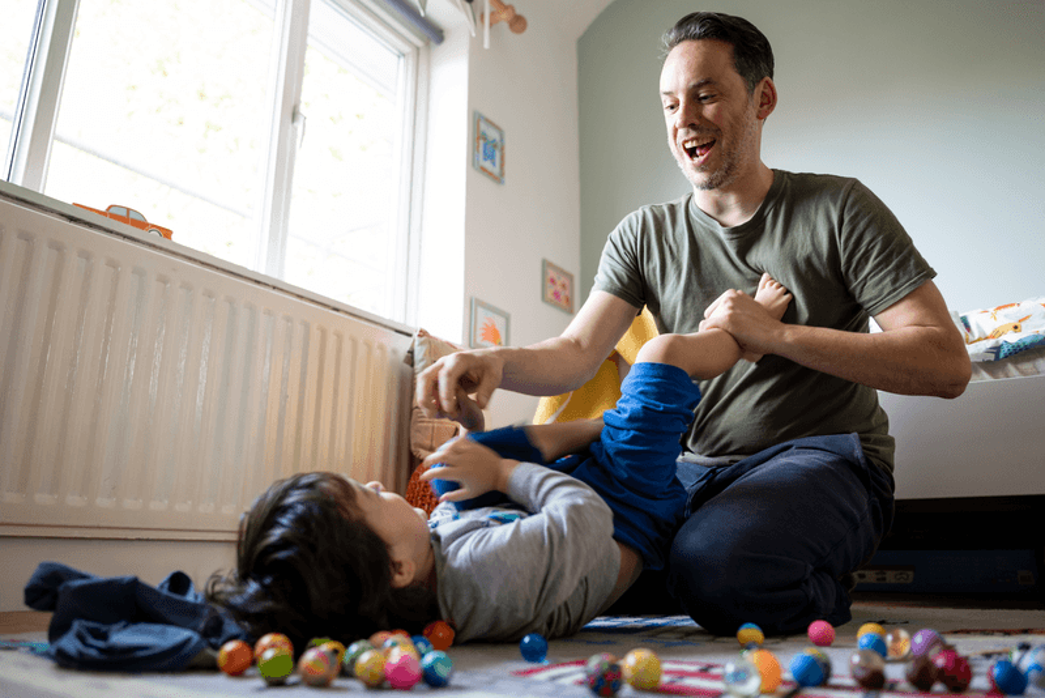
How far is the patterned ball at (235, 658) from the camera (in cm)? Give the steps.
Opposite edges: (235, 639), (235, 676)
Actual span ≈ 3.4 cm
Apparent span = 676 - 639 = 37 px
Focal length ≈ 760 px
Depth = focal length × actual span / apparent span = 760 × 3.4 / 37 = 69.8 cm
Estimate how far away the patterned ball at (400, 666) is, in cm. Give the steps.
Opposite edges: (398, 648), (398, 689)
Actual span ≈ 3.6 cm
Apparent span = 689 - 648 = 41 px
Depth = focal length × actual span / apparent span = 760 × 3.6 / 41 = 66.7 cm
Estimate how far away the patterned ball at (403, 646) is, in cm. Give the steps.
Opposite edges: (381, 649), (419, 653)
Actual span ≈ 3.5 cm
Apparent span = √((419 - 381)² + (653 - 649)²) = 38 px
Depth = focal length × actual span / apparent span = 760 × 3.5 / 38 = 70.0 cm
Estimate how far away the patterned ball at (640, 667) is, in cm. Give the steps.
Opposite edges: (642, 648), (642, 690)
Actual span ≈ 3.5 cm
Apparent span = 690 - 648 = 42 px
Depth = focal length × actual span / apparent span = 760 × 3.5 / 42 = 63.3 cm
